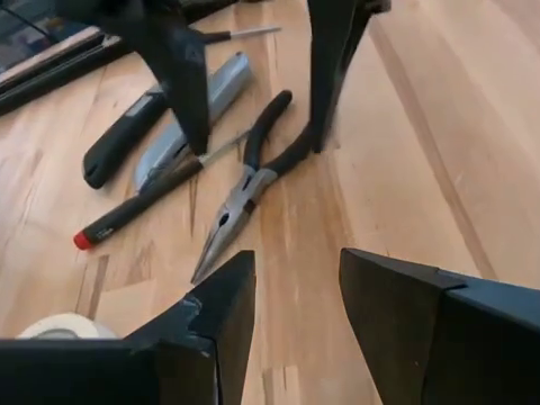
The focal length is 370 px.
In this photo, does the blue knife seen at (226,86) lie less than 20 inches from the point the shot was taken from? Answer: yes
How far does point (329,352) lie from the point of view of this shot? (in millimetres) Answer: 168 millimetres
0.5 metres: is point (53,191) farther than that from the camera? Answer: no
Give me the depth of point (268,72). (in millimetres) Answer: 324 millimetres
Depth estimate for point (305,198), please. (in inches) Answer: 8.9 inches
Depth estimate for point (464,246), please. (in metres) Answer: 0.172 metres
